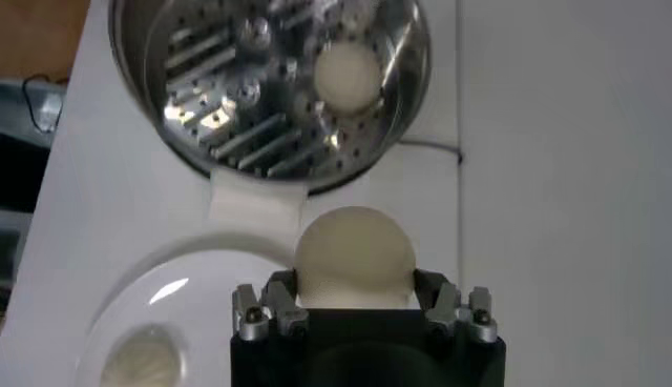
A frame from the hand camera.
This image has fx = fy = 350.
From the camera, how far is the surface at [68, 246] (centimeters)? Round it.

44

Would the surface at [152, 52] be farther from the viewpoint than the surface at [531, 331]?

no

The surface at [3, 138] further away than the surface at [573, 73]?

yes

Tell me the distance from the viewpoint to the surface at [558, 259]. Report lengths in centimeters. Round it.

59

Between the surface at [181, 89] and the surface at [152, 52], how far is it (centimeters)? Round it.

5

